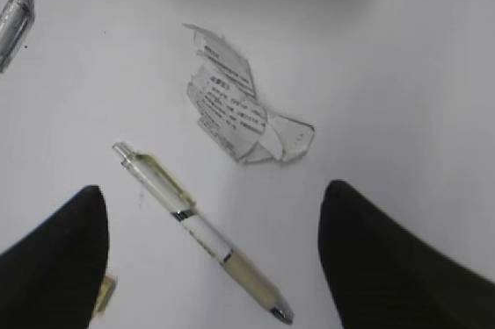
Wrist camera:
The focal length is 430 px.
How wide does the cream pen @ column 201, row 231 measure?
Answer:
1.3 centimeters
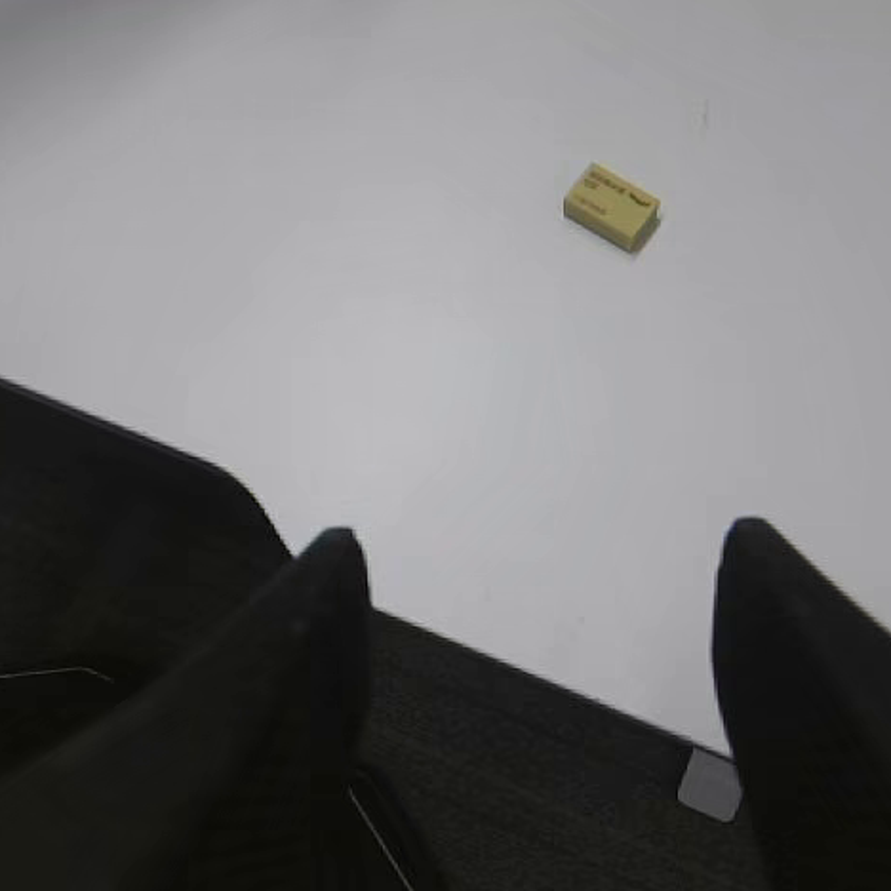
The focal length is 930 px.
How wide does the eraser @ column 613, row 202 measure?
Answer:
2.4 centimeters
